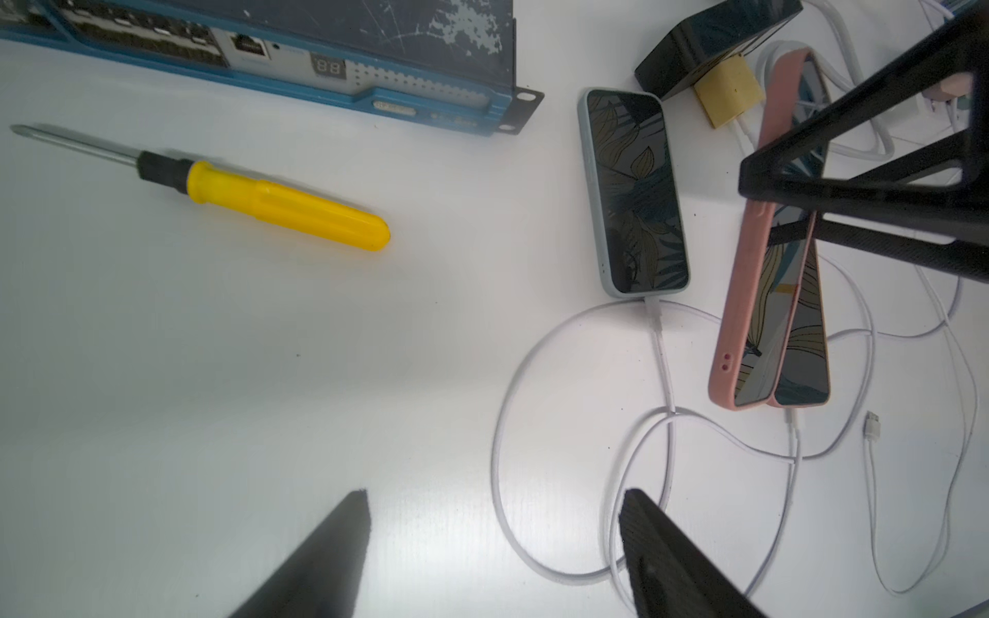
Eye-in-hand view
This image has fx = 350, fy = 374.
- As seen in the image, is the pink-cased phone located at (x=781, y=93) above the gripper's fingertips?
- Yes.
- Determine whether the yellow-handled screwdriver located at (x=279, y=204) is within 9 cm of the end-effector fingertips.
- no
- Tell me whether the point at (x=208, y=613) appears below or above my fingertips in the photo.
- In the photo, the point at (x=208, y=613) is below the fingertips.
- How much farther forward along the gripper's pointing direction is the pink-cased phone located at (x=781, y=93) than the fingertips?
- It's 10.4 cm.
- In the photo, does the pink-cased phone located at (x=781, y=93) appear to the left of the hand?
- no
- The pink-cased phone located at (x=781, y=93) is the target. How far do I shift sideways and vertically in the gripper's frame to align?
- It's 12.0 cm right and 9.8 cm up.
